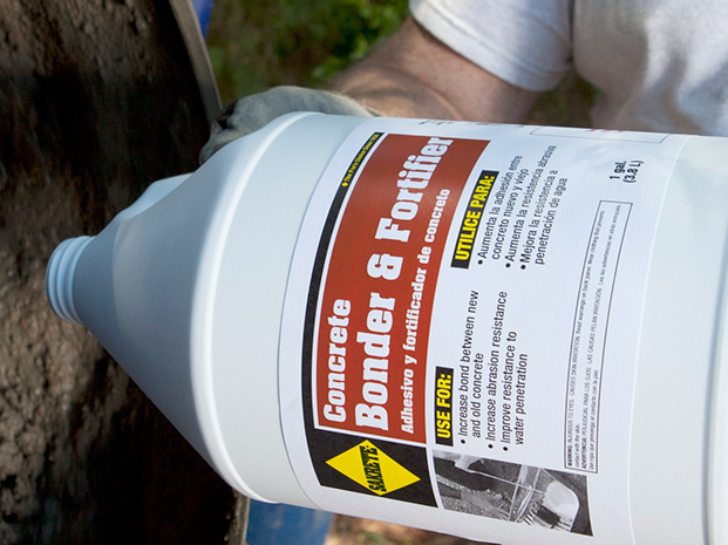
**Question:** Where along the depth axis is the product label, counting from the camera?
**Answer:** ~15.7 inches

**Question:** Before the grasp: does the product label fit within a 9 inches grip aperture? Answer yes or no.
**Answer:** yes

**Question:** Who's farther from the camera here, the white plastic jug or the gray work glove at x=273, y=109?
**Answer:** the gray work glove

